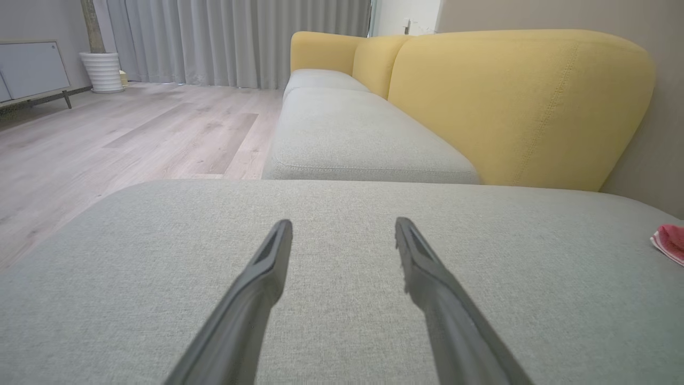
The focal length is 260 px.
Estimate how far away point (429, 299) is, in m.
0.07
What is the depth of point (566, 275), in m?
0.28
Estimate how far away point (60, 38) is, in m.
2.11
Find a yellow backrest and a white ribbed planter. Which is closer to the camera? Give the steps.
Yellow backrest: at (533, 97), depth ≈ 57.7 cm
White ribbed planter: at (100, 63), depth ≈ 238.2 cm
Depths: 57.7 < 238.2
Closer to the camera: yellow backrest
